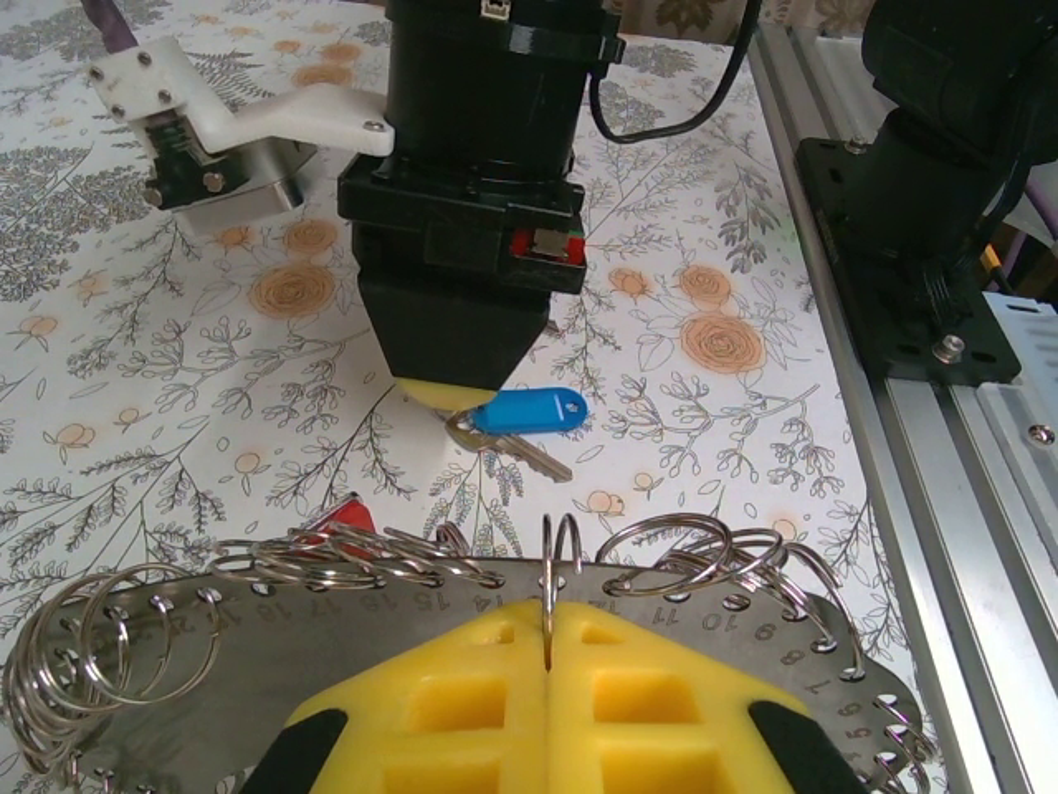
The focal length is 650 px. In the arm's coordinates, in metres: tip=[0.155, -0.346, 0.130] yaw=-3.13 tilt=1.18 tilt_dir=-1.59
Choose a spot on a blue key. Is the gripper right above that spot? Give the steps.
Blue key: at (521, 414)
Going straight down, the gripper lands at: (523, 793)
Gap right in the picture: about -0.001 m
Gap up in the picture: about 0.131 m
Picture right, in the arm's axes = (cos(yaw), sin(yaw)) = (cos(-3.13), sin(-3.13)) = (-1.000, -0.012)
Picture up, in the arm's axes = (-sin(yaw), cos(yaw)) = (0.012, -1.000)
Move = gap right * picture right + gap up * picture up = -0.001 * (-1.000, -0.012) + 0.131 * (0.012, -1.000) = (0.003, -0.131) m
Target = tip + move = (0.155, -0.346) + (0.003, -0.131) = (0.158, -0.477) m
Length of the move = sqrt(0.003^2 + (-0.131)^2) = 0.131 m
Lined up (within 0.02 m)? 0.131 >= 0.02, so no
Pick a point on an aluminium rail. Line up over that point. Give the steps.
Aluminium rail: at (926, 447)
Going straight down, the gripper lands at: (523, 793)
Gap right in the picture: about 0.170 m
Gap up in the picture: about 0.127 m
Picture right, in the arm's axes = (cos(yaw), sin(yaw)) = (cos(-3.13), sin(-3.13)) = (-1.000, -0.012)
Picture up, in the arm's axes = (-sin(yaw), cos(yaw)) = (0.012, -1.000)
Move = gap right * picture right + gap up * picture up = 0.170 * (-1.000, -0.012) + 0.127 * (0.012, -1.000) = (-0.168, -0.129) m
Target = tip + move = (0.155, -0.346) + (-0.168, -0.129) = (-0.013, -0.475) m
Length of the move = sqrt((-0.168)^2 + (-0.129)^2) = 0.212 m
Lined up already (within 0.02 m)? 0.212 >= 0.02, so no
